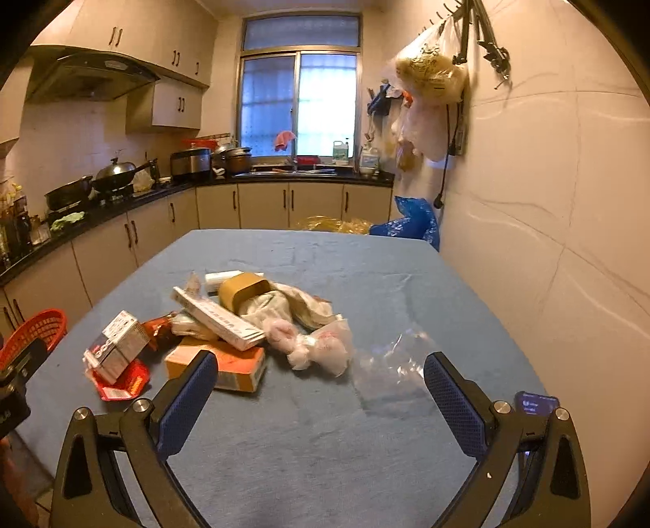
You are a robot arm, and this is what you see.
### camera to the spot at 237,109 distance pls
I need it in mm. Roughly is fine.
1811 mm

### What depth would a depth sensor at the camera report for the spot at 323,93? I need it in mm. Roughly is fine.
1793 mm

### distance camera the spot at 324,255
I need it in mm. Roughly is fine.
539 mm

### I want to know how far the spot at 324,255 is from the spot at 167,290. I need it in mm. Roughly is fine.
329 mm

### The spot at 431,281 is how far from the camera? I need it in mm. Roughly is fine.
455 mm

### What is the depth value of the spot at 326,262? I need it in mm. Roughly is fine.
509 mm

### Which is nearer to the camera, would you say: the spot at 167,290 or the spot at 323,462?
the spot at 323,462

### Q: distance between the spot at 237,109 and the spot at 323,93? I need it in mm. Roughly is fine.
808 mm

